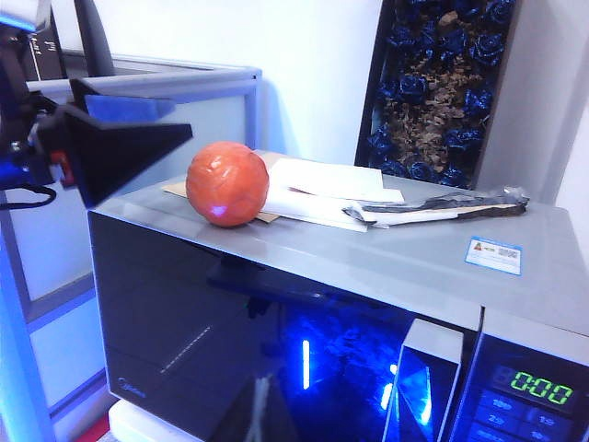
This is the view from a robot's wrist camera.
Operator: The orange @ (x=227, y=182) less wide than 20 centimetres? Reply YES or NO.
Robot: YES
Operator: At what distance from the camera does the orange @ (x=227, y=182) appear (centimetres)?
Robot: 35.5 centimetres
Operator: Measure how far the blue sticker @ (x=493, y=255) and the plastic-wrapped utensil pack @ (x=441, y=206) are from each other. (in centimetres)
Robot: 9.1 centimetres
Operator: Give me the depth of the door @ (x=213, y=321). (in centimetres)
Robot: 38.7 centimetres
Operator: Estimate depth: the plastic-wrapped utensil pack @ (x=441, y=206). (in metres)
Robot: 0.455 metres
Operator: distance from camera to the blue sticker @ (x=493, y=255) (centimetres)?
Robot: 37.9 centimetres
